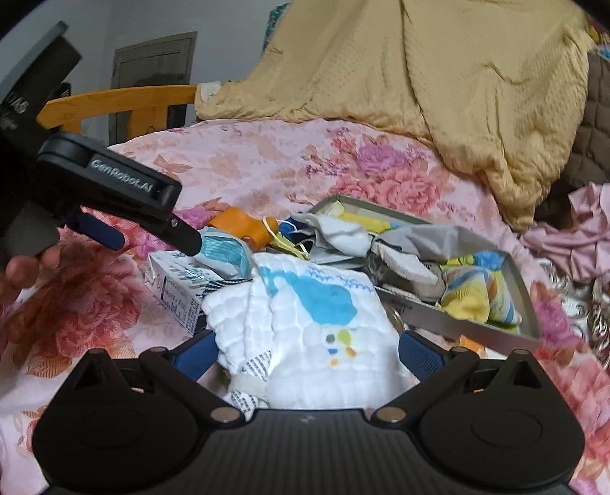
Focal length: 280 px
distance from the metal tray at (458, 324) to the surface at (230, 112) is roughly 74.9 centimeters
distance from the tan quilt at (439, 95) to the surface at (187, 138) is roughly 72.9 centimeters
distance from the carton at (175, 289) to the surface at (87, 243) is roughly 12.5 centimeters
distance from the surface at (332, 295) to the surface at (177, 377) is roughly 12.8 centimeters
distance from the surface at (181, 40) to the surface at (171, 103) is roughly 115.0 centimeters
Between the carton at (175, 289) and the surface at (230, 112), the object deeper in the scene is the surface at (230, 112).
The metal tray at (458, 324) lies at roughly 26.2 centimeters from the camera.
